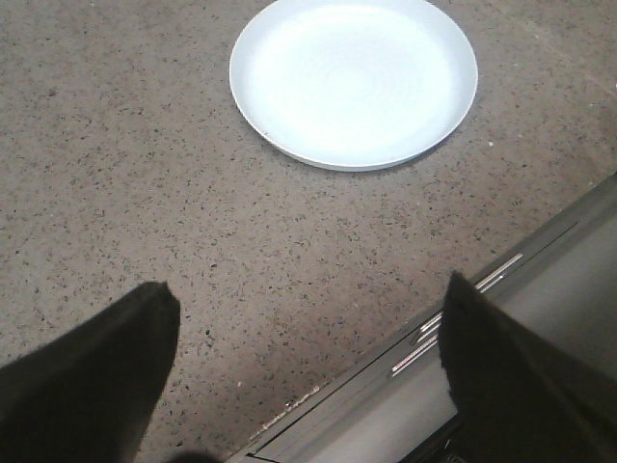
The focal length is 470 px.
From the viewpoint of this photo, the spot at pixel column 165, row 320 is 10 cm away.
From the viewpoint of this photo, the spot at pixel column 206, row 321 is 28 cm away.
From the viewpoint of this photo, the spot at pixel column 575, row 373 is 8 cm away.
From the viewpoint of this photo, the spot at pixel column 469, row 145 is 34 cm away.
